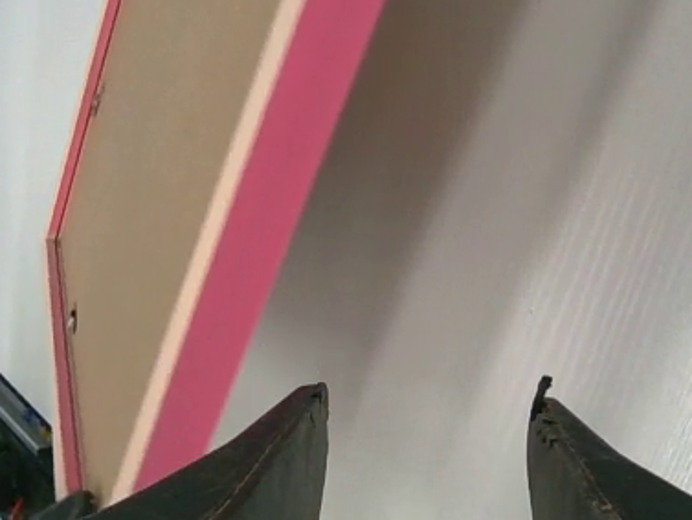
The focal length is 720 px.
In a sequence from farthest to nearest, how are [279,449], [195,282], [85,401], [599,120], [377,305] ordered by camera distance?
[377,305] → [85,401] → [599,120] → [195,282] → [279,449]

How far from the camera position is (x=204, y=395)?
221 mm

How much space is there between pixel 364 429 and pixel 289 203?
0.215 meters

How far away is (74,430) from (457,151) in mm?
211

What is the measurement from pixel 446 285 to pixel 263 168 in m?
0.168

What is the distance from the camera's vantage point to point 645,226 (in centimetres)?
27.1

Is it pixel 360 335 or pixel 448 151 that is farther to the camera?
pixel 360 335

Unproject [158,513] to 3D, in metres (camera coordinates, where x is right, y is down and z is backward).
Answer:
(-0.022, 0.030, -0.084)

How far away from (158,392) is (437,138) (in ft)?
0.599

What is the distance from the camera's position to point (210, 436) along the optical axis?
229 millimetres

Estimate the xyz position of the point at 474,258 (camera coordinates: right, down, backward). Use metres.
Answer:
(0.059, -0.001, -0.328)

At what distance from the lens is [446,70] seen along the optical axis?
334 millimetres

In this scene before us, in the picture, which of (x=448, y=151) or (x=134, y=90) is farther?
(x=134, y=90)

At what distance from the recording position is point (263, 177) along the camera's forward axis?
192 millimetres

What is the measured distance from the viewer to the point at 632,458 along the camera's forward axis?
27.8 centimetres

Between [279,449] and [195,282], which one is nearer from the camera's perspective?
[279,449]

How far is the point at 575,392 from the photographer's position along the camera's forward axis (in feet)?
0.968

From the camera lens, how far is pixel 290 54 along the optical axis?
0.179 m

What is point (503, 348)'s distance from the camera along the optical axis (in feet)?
1.048

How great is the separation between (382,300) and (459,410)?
0.228ft

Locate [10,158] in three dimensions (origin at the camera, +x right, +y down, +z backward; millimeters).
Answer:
(-284, -84, -660)

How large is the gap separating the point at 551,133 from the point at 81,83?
39.1cm

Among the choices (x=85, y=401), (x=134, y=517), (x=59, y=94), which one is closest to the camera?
(x=134, y=517)
